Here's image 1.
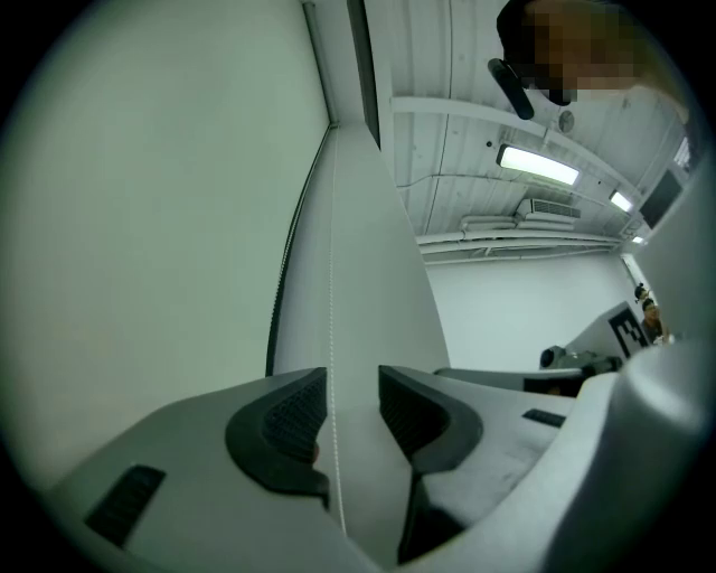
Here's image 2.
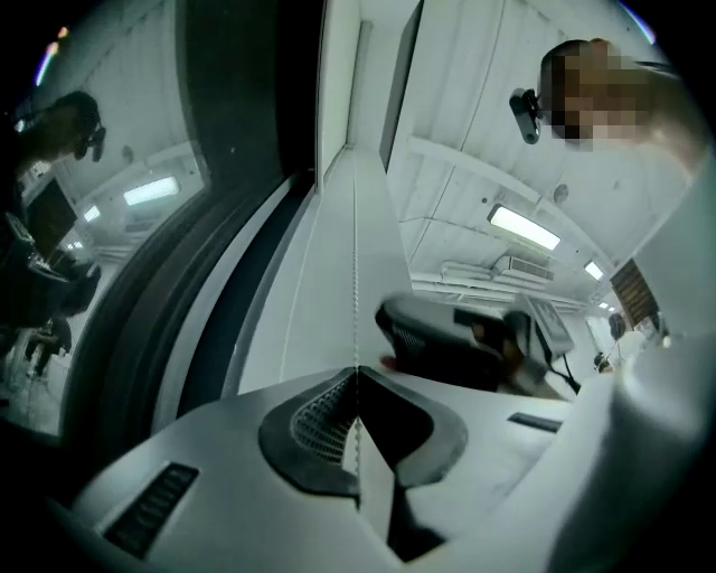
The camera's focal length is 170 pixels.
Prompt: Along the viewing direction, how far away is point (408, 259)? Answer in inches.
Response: About 85.2 in.

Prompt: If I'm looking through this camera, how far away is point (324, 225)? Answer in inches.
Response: About 14.3 in.

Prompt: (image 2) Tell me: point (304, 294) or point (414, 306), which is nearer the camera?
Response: Should be point (414, 306).

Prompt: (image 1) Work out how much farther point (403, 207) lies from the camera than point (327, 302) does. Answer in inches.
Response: The gap is 3.0 in.

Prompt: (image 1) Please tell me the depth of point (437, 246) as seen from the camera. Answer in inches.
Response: The depth is 70.9 in.

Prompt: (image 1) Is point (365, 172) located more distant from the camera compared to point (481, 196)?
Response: No

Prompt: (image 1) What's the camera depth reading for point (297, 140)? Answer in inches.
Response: Approximately 12.9 in.

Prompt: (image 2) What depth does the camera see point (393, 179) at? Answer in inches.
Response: Approximately 46.2 in.

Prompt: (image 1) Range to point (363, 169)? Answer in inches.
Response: Roughly 17.6 in from the viewpoint.

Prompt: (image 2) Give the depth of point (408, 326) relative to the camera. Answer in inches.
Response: Roughly 4.7 in from the viewpoint.

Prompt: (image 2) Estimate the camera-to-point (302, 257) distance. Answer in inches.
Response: Its depth is about 11.7 in.

